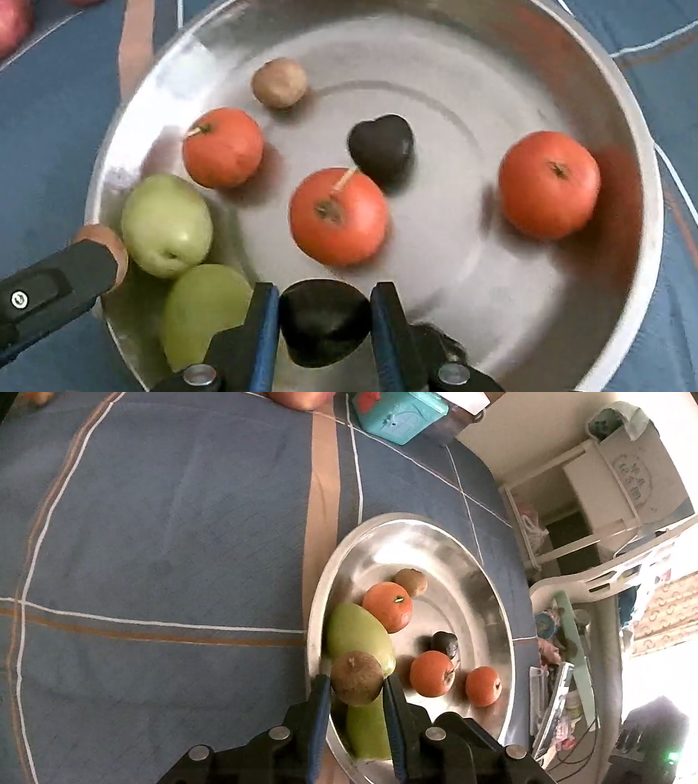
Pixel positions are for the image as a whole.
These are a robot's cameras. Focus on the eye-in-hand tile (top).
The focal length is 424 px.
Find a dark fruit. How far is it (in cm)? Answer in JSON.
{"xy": [381, 146], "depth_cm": 16.2}
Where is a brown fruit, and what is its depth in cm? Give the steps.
Pixel: (278, 83)
Edges: (261, 103), (300, 64)
Span in the image = sqrt((300 - 261)**2 + (103 - 64)**2) = 55 px
Actual span ~ 2.6 cm
Depth = focal length * actual span / span in the image = 424 * 2.6 / 55 = 20.0 cm
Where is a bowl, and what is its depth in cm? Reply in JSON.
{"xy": [460, 3], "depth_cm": 17.8}
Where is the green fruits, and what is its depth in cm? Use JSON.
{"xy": [167, 225], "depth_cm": 15.4}
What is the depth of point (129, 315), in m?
0.158
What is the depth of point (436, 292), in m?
0.154
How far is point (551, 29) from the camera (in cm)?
15.1
